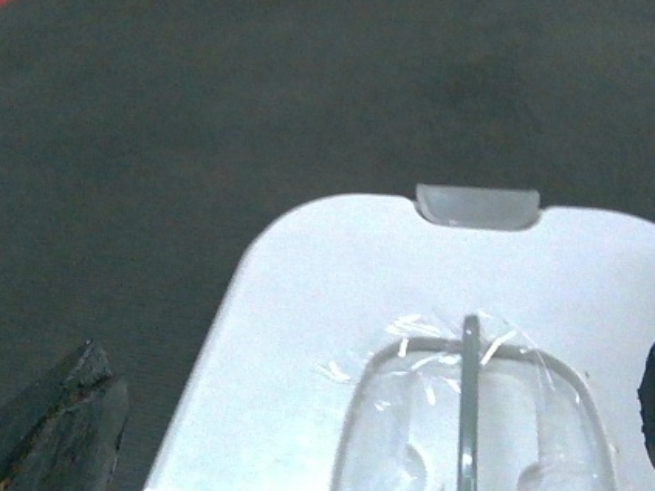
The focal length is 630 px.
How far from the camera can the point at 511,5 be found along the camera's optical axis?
22.99 inches

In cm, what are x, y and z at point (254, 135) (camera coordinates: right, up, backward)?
(-5.1, 7.7, -43.6)

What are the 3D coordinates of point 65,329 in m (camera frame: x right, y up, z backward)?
(-0.130, -0.041, -0.310)

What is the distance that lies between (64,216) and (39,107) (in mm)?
163

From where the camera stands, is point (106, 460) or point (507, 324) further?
point (507, 324)

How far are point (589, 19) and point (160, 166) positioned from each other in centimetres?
39.9

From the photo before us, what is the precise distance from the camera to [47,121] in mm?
476

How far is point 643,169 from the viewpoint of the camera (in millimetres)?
376

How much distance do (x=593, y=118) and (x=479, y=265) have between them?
0.189 meters

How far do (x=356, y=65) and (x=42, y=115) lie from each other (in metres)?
0.253

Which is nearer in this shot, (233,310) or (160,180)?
(233,310)

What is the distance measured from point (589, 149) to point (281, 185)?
197 mm

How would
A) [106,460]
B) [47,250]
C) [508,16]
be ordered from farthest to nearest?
[508,16]
[47,250]
[106,460]

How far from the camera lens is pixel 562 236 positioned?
31.3 cm

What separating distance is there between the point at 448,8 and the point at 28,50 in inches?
15.83

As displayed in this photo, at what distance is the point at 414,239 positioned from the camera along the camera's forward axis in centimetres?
32.0

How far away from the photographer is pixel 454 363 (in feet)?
0.858

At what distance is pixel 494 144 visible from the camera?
407 mm

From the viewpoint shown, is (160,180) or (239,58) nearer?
(160,180)

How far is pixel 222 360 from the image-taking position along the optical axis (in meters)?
0.271

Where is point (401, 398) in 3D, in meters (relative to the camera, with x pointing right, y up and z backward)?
(0.029, -0.061, -0.251)

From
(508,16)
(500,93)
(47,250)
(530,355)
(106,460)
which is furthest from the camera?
(508,16)

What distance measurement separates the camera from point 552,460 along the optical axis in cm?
22.8
